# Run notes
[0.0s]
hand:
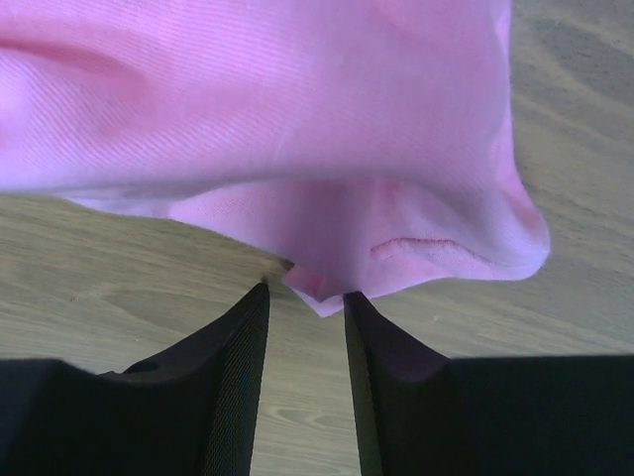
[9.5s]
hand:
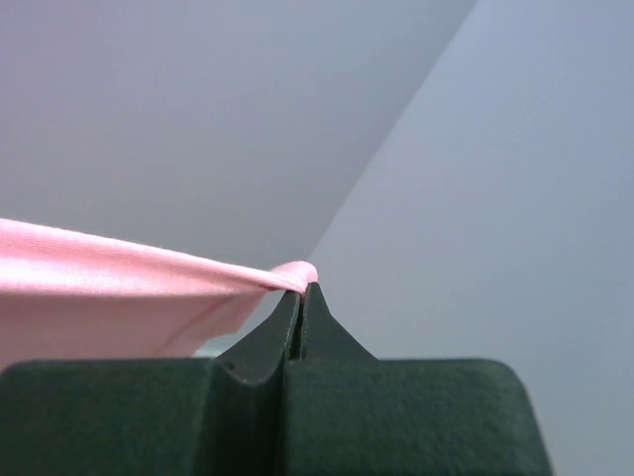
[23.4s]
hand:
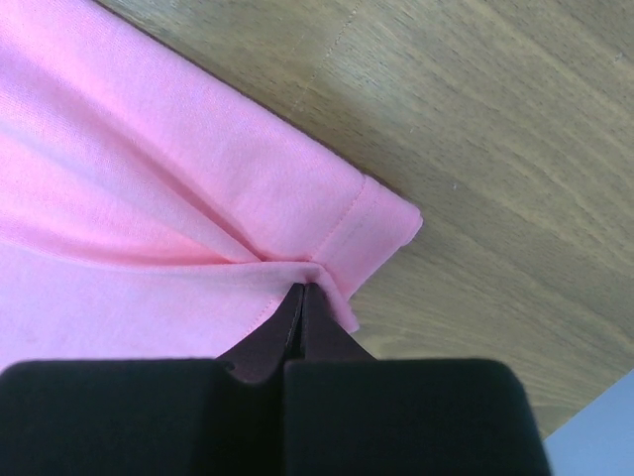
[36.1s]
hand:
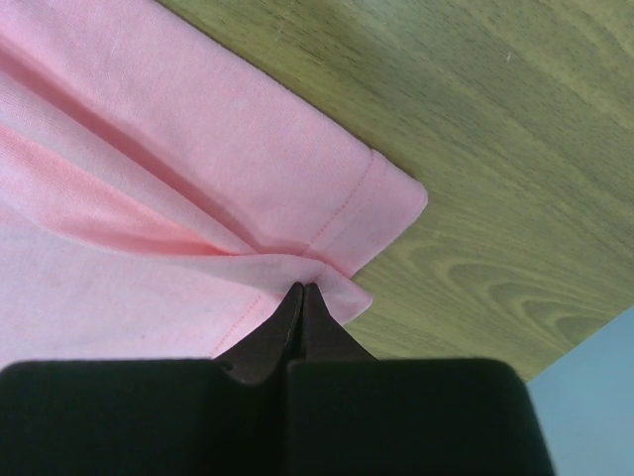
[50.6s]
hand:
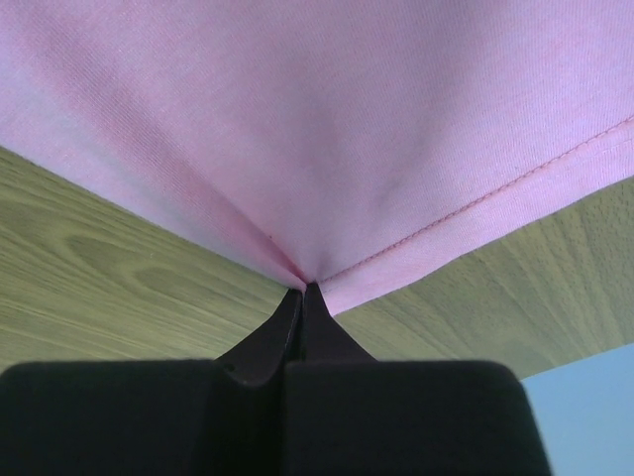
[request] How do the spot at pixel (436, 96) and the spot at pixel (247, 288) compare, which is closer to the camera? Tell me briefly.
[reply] The spot at pixel (436, 96) is closer to the camera.
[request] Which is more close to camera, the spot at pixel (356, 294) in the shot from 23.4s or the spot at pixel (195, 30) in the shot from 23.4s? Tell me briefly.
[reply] Looks like the spot at pixel (195, 30) in the shot from 23.4s.
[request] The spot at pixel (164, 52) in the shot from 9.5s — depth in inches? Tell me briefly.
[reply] That's 15.6 inches.
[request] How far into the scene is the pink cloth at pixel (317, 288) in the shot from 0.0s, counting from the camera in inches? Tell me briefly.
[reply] Its depth is about 5.6 inches.
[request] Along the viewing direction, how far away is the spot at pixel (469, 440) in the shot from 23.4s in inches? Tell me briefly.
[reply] The depth is 1.2 inches.
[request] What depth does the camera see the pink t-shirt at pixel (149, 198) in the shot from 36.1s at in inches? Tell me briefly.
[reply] Roughly 5.1 inches.
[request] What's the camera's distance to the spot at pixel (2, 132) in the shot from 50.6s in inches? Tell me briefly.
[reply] The camera is 3.4 inches from the spot at pixel (2, 132) in the shot from 50.6s.
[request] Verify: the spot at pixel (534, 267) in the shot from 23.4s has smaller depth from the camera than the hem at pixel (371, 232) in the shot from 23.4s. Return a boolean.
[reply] false
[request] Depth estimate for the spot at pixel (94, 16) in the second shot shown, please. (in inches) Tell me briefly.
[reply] The camera is 14.1 inches from the spot at pixel (94, 16) in the second shot shown.
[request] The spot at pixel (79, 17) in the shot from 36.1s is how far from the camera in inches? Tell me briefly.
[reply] Depth: 4.0 inches.
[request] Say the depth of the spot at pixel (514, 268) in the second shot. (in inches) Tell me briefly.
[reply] 16.8 inches, roughly.
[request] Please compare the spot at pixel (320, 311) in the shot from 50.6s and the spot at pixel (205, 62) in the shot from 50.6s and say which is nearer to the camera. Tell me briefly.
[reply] The nearer one is the spot at pixel (205, 62) in the shot from 50.6s.
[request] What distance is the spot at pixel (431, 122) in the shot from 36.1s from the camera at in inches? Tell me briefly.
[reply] Roughly 5.2 inches from the viewpoint.
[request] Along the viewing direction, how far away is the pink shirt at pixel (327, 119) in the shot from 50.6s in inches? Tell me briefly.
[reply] 3.8 inches, roughly.
